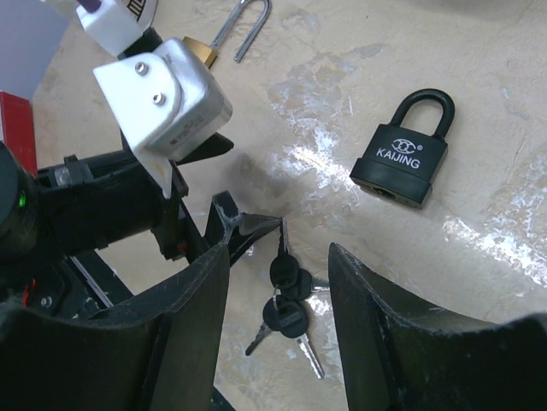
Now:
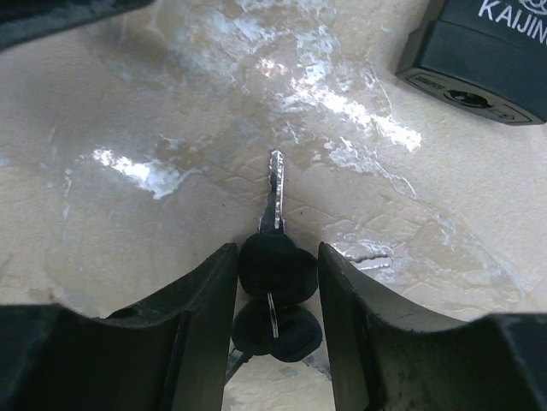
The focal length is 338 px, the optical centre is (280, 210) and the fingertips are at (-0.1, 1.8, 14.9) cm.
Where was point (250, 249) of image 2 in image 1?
[273, 263]
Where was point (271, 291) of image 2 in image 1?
[279, 287]
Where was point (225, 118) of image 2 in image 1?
[283, 201]
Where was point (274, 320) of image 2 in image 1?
[277, 305]
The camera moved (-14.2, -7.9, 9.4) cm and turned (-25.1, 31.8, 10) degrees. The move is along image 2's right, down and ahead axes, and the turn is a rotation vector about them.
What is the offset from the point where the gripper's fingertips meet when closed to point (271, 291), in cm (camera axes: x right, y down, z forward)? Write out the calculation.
Match in image 1: (279, 287)
Lens distortion: small
With the camera's turn undone = (279, 287) rotated by (25.1, -31.8, -10) degrees = (69, 151)
Parallax in x = 69 - 271 = -202 px
Pixels from centre = 69 - 280 = -211 px
Depth = (focal length * move right - pixels from centre * move ahead) / parallax = (338 * (-14.2) - (-211) * 9.4) / (-202) = (-4799.6 - (-1983.4)) / (-202) = -2816.2 / (-202) = 13.9 cm
Right of the camera = (x - centre x) * depth / focal length = (271 - 280) * 13.9 / 338 = -0.4 cm
Down from the camera = (y - centre y) * depth / focal length = (291 - 210) * 13.9 / 338 = 3.3 cm
Offset = (right, down, depth) - fingertips = (-0.4, 3.3, 13.9) - (-0.1, 1.8, 14.9) = (-0.3, 1.5, -1.0) cm
Is that point where the fingertips would close? yes
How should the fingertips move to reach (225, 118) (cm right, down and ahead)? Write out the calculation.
Match in image 1: (283, 201)
Lens distortion: small
With the camera's turn undone = (283, 201) rotated by (25.1, -31.8, -10) degrees = (39, 39)
Parallax in x = 39 - 225 = -186 px
Pixels from centre = 39 - 280 = -241 px
Depth = (focal length * move right - pixels from centre * move ahead) / parallax = (338 * (-14.2) - (-241) * 9.4) / (-186) = (-4799.6 - (-2265.4)) / (-186) = -2534.2 / (-186) = 13.6 cm
Right of the camera = (x - centre x) * depth / focal length = (225 - 280) * 13.6 / 338 = -2.2 cm
Down from the camera = (y - centre y) * depth / focal length = (118 - 210) * 13.6 / 338 = -3.7 cm
Offset = (right, down, depth) - fingertips = (-2.2, -3.7, 13.6) - (-0.1, 1.8, 14.9) = (-2.1, -5.5, -1.3) cm
Is that point where the fingertips would close? no
